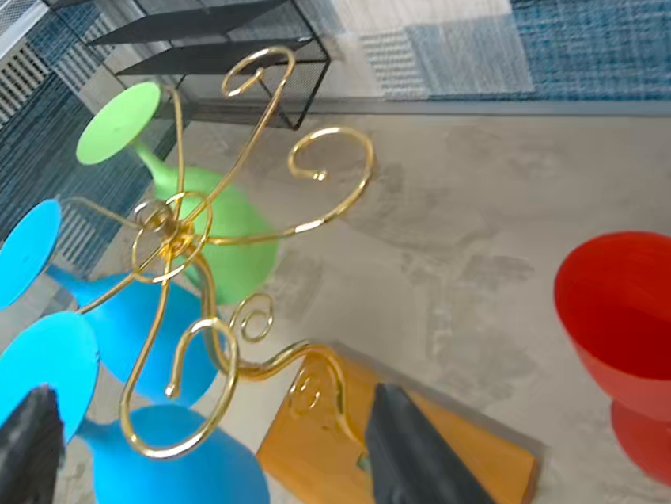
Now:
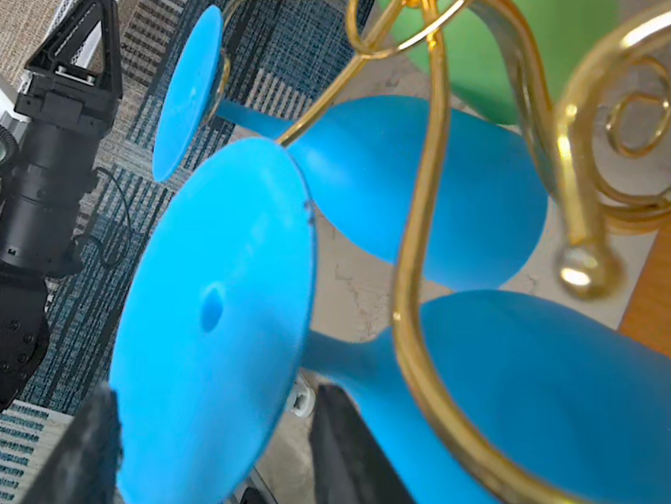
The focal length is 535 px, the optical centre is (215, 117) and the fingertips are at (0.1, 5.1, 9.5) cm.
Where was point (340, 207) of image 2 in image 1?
[107, 344]
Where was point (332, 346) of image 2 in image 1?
[91, 425]
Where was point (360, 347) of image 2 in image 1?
[104, 426]
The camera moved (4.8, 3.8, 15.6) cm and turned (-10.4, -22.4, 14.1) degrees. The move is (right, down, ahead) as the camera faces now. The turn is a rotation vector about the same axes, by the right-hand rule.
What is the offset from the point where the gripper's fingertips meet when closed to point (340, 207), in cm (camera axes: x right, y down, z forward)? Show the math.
In image 1: (107, 344)
Lens distortion: small, but non-square pixels can throw off triangulation
Estimated depth ≈ 24.5 cm
Right of the camera ≈ 5.7 cm
Down from the camera ≈ 3.8 cm
From the fingertips = (right, down, depth) − fingertips = (5.7, 3.8, 24.5) − (0.1, 5.1, 9.5) = (5.6, -1.3, 15.0) cm
Would the fingertips close on that exact spot? no
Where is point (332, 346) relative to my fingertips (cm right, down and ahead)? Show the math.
In image 1: (91, 425)
Lens distortion: small, but non-square pixels can throw off triangulation
Estimated depth ≈ 13.4 cm
Right of the camera ≈ 2.9 cm
Down from the camera ≈ 5.4 cm
From the fingertips = (right, down, depth) − fingertips = (2.9, 5.4, 13.4) − (0.1, 5.1, 9.5) = (2.8, 0.3, 3.9) cm
Would the fingertips close on that exact spot? no
